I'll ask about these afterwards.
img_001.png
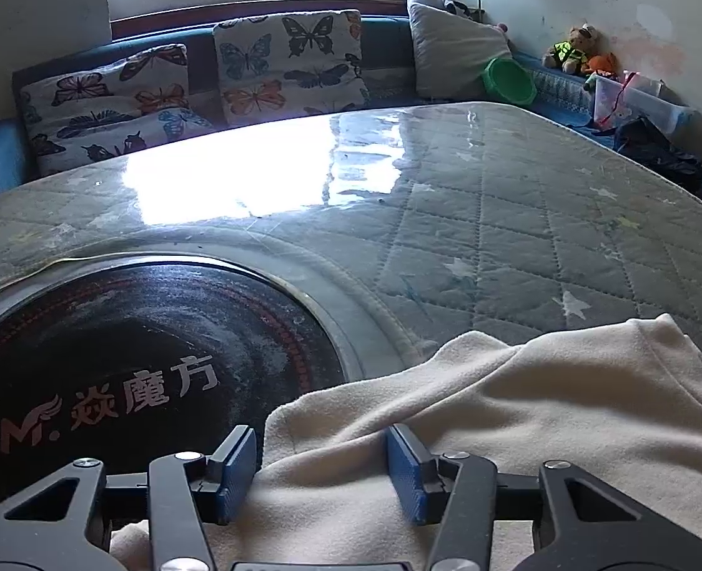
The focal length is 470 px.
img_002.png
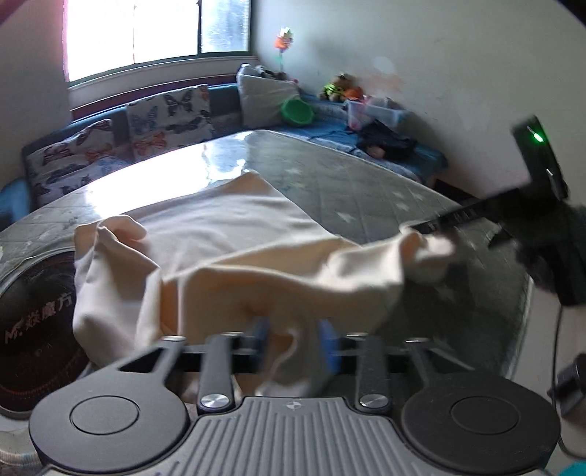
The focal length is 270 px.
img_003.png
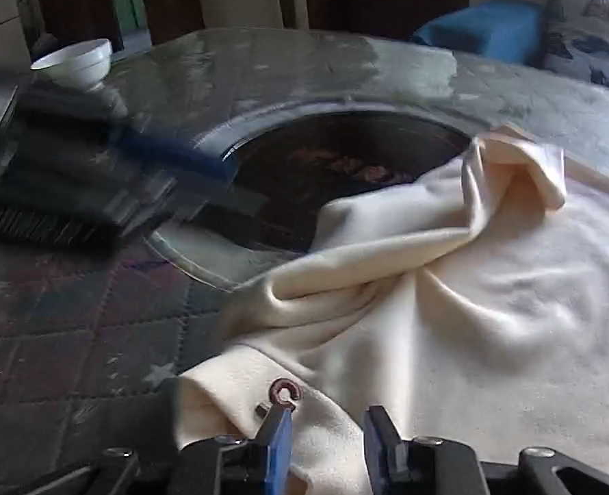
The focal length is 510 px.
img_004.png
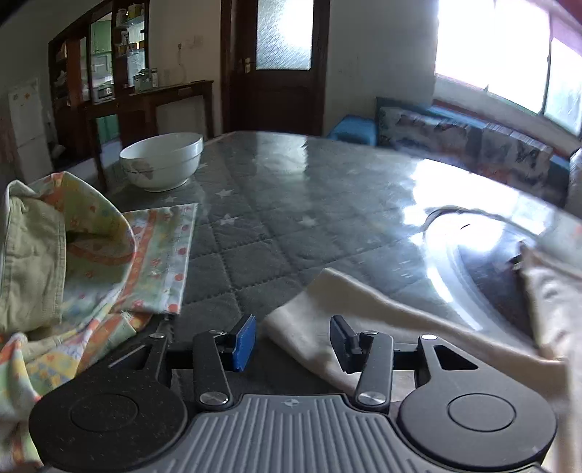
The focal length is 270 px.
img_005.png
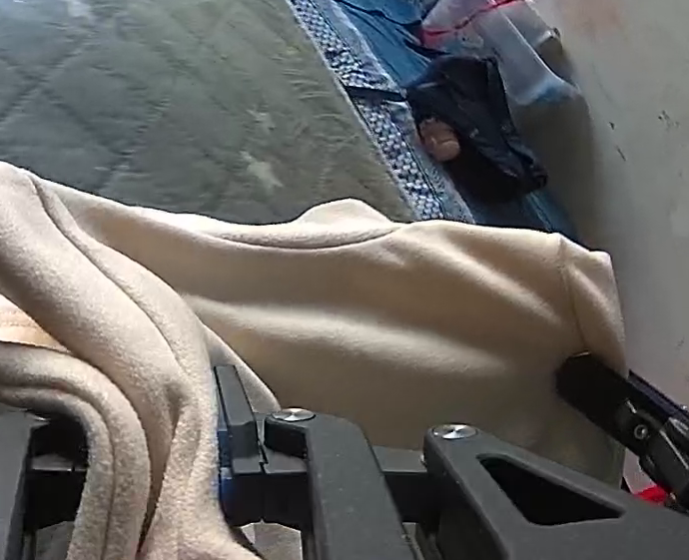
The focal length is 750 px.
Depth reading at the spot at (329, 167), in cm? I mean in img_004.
43 cm or so.
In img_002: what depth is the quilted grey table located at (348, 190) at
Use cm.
40 cm, roughly.
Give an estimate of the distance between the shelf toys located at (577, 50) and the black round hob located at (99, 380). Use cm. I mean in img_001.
Somewhere around 241 cm.
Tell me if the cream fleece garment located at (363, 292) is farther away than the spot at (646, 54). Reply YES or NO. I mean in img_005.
NO
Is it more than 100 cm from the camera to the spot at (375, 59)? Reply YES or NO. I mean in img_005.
YES
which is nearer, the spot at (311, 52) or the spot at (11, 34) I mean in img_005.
The spot at (11, 34), by the look of it.
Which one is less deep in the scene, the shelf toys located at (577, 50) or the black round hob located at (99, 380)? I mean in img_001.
The closer one is the black round hob.
